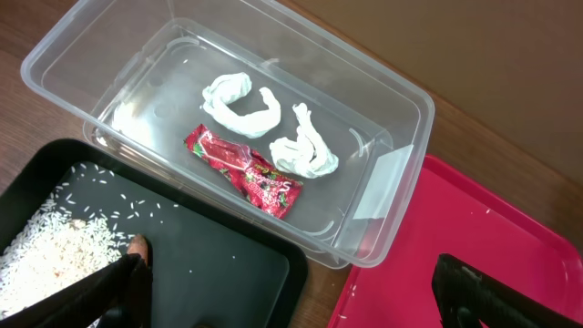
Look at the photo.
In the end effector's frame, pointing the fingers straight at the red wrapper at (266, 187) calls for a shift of 1.1 in to the left and 3.6 in down.
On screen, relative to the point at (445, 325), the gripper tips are higher.
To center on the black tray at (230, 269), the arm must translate left.
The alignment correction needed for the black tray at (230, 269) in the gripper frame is 2.5 in to the left and 6.3 in down.
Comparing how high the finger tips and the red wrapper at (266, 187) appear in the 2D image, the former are lower.
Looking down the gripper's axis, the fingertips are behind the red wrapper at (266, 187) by 8.2 in.
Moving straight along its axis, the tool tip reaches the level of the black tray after 6.2 in.
